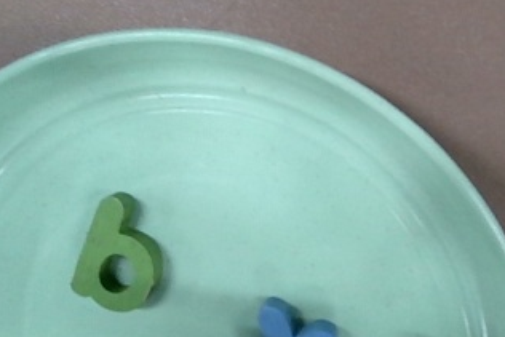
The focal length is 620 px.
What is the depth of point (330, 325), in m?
0.182
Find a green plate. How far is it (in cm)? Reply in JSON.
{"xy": [282, 182], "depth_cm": 18.0}
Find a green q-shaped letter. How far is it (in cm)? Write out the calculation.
Position in the image: (111, 241)
Endpoints: (86, 240), (160, 267)
Size in the image = sqrt((160 - 86)^2 + (267 - 240)^2) = 79 px
Actual size: about 2.4 cm
Distance from the camera = focal length * actual size / size in the image = 620 * 2.4 / 79 = 18.8 cm
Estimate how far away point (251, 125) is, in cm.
17.8
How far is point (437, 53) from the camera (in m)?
0.176
